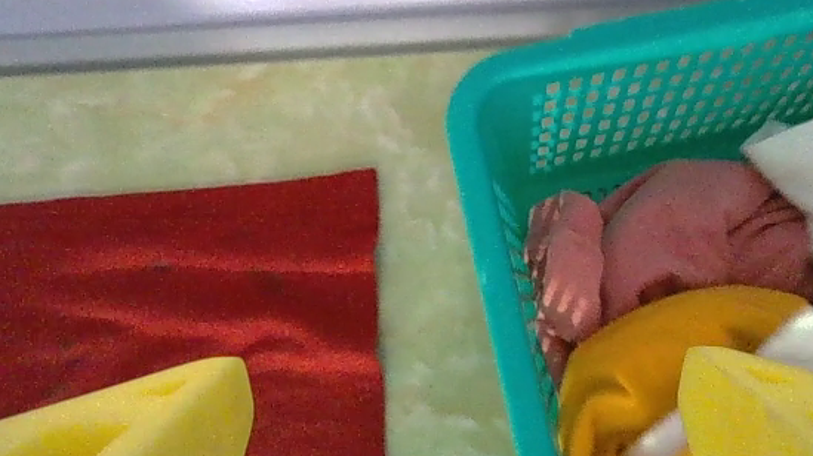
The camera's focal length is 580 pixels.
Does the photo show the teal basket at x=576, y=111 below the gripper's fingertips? No
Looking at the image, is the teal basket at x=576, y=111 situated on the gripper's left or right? Right
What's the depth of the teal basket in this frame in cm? Approximately 27.9 cm
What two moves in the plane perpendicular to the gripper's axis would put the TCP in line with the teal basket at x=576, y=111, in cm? Right by 5.7 cm, down by 2.7 cm
